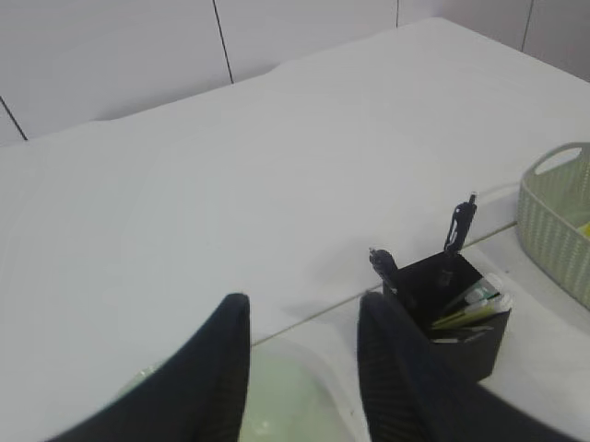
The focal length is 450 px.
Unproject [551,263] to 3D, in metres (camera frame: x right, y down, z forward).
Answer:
(0.266, 0.060, 0.475)

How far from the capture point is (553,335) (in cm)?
44.7

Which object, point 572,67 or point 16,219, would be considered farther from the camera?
point 572,67

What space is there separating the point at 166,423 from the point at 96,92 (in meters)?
0.910

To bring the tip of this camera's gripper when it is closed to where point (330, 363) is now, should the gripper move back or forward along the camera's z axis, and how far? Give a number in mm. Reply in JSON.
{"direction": "forward", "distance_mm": 334}

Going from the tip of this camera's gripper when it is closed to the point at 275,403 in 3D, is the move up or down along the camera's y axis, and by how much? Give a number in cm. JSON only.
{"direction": "down", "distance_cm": 14.3}

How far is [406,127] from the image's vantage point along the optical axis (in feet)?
2.456

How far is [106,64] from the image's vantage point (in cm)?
84.3

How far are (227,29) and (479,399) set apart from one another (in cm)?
91.3

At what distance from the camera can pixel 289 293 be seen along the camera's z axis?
0.527 meters

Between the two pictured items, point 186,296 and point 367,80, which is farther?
point 367,80

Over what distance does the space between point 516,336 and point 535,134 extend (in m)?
0.365

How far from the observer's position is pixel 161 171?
743 millimetres

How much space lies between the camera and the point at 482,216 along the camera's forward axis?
578mm

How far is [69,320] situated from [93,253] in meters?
0.107

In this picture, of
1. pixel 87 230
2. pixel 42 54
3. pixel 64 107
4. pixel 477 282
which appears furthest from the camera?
pixel 64 107

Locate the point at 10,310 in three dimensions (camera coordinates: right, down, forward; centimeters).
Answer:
(-34.8, 12.8, 55.9)

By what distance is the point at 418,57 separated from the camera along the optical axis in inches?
36.68

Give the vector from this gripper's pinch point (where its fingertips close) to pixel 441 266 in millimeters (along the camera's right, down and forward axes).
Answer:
(130, 23, 293)

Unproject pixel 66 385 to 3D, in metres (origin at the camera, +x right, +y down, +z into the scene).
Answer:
(-0.236, 0.186, 0.473)

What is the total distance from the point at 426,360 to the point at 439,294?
0.362m

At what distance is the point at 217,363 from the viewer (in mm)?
84

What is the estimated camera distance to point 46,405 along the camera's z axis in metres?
0.458

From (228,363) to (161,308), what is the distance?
473mm

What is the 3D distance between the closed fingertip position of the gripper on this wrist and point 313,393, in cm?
28.4

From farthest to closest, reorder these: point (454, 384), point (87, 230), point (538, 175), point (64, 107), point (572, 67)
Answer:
point (572, 67), point (64, 107), point (87, 230), point (538, 175), point (454, 384)

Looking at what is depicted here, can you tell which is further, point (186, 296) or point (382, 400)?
point (186, 296)
